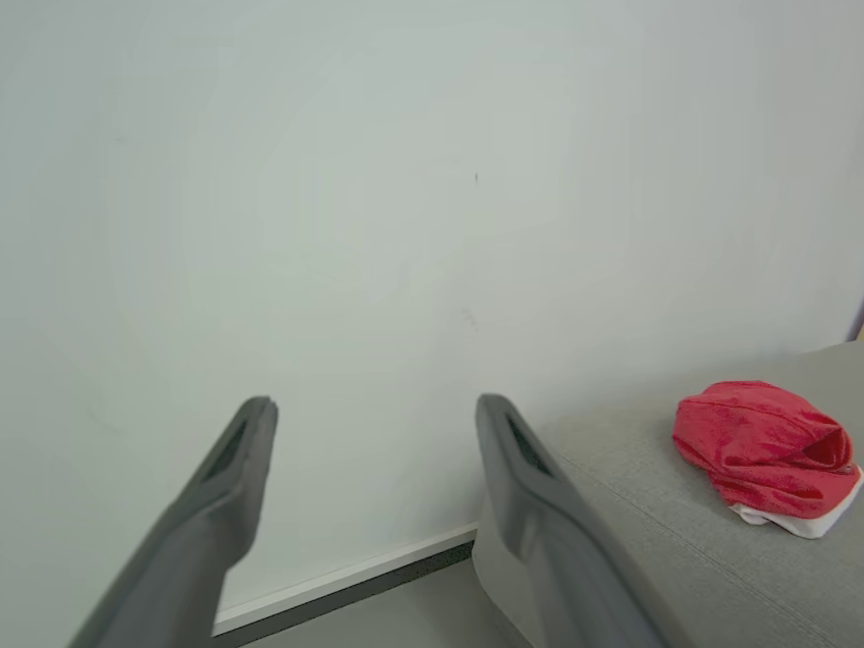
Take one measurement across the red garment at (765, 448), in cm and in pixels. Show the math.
Actual size ≈ 11.7 cm
Edge pixels: (719, 493), (811, 405)
Size in pixels = √((811 - 719)² + (493 - 405)²) = 127 px
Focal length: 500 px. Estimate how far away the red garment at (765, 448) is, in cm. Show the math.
Distance from the camera = focal length · actual size / size in pixels = 500 · 11.7 / 127 = 46.1 cm
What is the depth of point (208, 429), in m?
0.517
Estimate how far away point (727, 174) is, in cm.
76.5
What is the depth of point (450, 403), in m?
0.683
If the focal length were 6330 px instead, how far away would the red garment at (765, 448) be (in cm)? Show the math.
Distance from the camera = focal length · actual size / size in pixels = 6330 · 11.7 / 127 = 583.2 cm
